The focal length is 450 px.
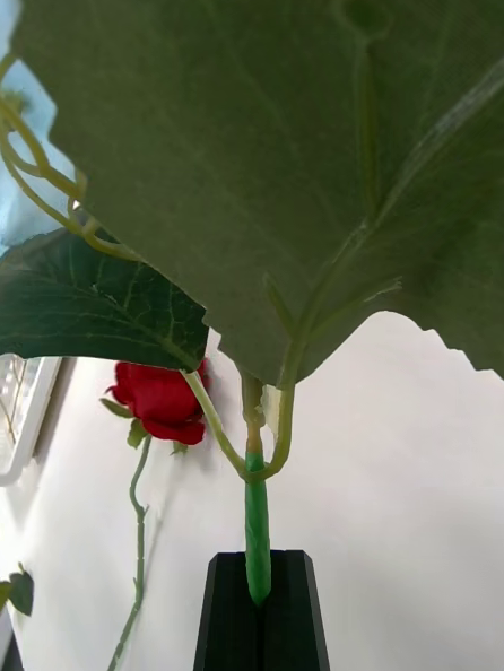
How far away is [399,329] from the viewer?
241 millimetres

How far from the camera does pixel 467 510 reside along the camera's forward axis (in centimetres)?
19.1

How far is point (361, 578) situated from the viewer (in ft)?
0.720

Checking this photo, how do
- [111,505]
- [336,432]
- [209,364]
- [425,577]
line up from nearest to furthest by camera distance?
1. [425,577]
2. [336,432]
3. [209,364]
4. [111,505]

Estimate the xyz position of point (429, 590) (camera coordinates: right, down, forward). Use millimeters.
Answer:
(79, 113, 193)

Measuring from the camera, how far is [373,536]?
0.723 feet

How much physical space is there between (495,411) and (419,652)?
11.0 centimetres

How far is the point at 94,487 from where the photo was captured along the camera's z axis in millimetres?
487

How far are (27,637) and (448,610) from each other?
55.7 centimetres

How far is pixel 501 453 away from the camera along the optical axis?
0.186 metres

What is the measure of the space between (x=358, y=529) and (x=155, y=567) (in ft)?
0.686

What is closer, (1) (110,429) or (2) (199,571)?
(2) (199,571)

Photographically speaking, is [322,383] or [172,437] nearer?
[322,383]

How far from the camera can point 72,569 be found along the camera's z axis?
0.477 metres

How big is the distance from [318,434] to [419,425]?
66 mm

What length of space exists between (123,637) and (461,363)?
349mm

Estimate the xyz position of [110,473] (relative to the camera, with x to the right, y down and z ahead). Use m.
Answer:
(-0.150, 0.147, 0.466)

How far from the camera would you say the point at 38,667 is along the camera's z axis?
0.486 meters

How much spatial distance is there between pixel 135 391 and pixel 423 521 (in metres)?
0.218

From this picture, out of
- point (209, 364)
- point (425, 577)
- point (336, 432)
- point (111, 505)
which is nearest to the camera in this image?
point (425, 577)

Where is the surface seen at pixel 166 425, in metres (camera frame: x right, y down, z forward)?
(-0.065, 0.069, 0.338)

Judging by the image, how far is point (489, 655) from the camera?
0.558 ft

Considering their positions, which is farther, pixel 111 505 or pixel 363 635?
pixel 111 505
